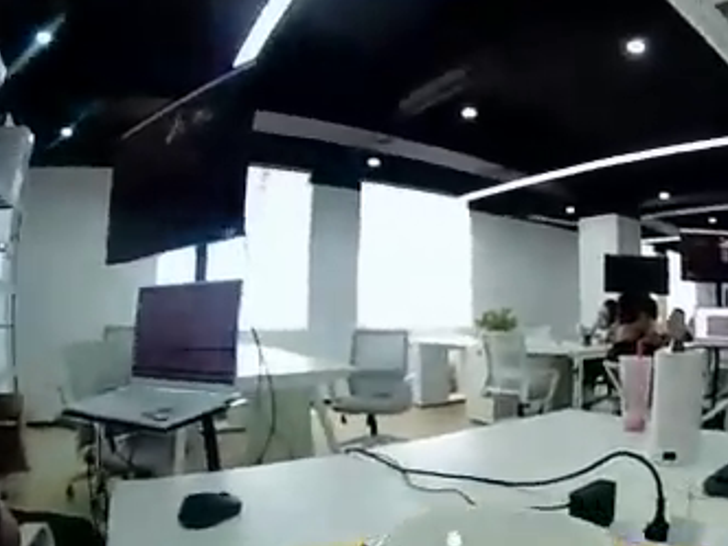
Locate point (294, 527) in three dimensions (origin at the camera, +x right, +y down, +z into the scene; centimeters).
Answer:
(-10.9, 32.4, 54.2)

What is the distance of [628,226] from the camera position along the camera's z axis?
17.962ft

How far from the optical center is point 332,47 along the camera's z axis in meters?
3.115

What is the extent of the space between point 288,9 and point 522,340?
2834 millimetres

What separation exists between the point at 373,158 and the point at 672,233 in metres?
4.142

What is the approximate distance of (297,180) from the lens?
16.547 feet

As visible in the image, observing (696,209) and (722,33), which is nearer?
(722,33)

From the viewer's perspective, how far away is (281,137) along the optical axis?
4637mm

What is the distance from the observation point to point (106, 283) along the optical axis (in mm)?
4054

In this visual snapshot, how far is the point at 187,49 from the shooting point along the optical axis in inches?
115.45

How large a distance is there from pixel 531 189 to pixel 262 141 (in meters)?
3.310

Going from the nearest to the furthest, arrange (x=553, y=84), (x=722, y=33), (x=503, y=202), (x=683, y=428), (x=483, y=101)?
(x=683, y=428), (x=722, y=33), (x=553, y=84), (x=483, y=101), (x=503, y=202)

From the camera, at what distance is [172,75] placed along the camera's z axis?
10.687 feet

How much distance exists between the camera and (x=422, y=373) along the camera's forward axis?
4.613 meters

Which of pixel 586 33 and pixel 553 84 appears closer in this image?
pixel 586 33

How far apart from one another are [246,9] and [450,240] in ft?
13.174

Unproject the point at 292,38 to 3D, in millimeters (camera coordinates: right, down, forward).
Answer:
(-607, -1676, 3020)

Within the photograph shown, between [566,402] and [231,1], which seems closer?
[231,1]

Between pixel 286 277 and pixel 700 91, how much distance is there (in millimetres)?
4189

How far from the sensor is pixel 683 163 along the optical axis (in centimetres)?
400.4

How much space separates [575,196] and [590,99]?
100.95 inches

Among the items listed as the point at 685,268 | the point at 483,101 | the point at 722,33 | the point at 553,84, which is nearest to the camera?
the point at 722,33

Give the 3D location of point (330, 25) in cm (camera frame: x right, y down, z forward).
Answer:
(-33.4, -168.2, 285.1)
